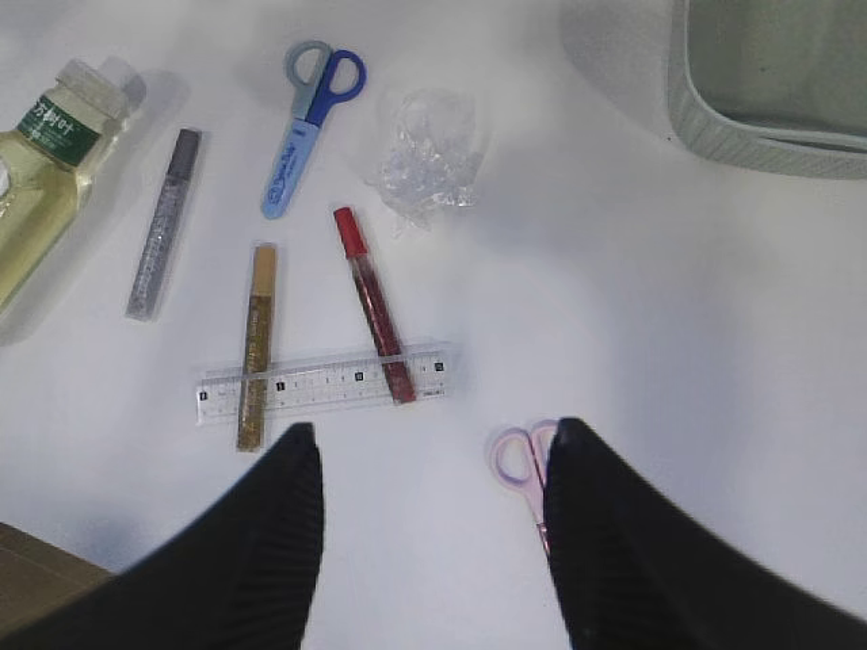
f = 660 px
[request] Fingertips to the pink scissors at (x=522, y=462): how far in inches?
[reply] ~11.5 inches
